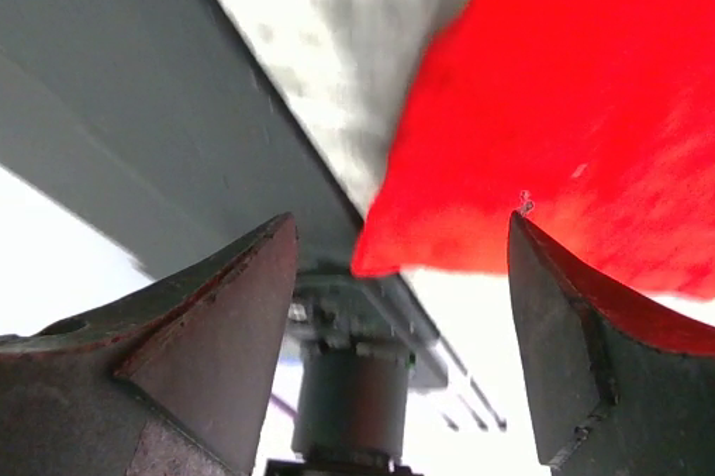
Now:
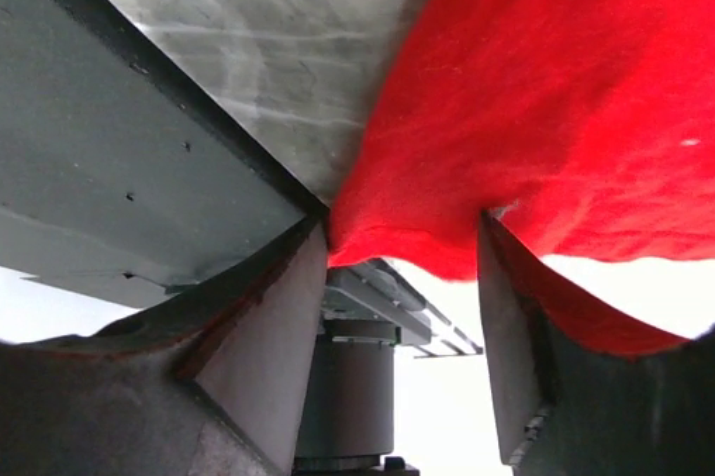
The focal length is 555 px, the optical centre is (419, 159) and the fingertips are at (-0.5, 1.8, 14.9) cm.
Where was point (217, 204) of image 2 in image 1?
[280, 191]
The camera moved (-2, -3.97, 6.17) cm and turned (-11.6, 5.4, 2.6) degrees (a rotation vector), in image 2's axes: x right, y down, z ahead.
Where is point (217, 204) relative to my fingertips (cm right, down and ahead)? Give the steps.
In image 1: (280, 191)
Lens distortion: small
Corrected for the turn = (280, 191) rotated by (11.6, -5.4, -2.6) degrees = (220, 85)
Disparity in y = 85 - 204 = -119 px
Pixels from centre = 85 - 159 = -74 px
Depth = (focal length · move down - pixels from centre · move ahead) / disparity = (555 · (-3.97) - (-74) · 6.17) / (-119) = (-2203.35 - (-456.58)) / (-119) = -1746.77 / (-119) = 14.7 cm
Right of the camera = (x - centre x) · depth / focal length = (217 - 419) · 14.7 / 555 = -5.4 cm
Down from the camera = (y - centre y) · depth / focal length = (204 - 159) · 14.7 / 555 = 1.2 cm
From the fingertips = (right, down, depth) - fingertips = (-5.4, 1.2, 14.7) - (-0.5, 1.8, 14.9) = (-4.9, -0.6, -0.2) cm
If I closed now, would that point be between the fingertips? maybe
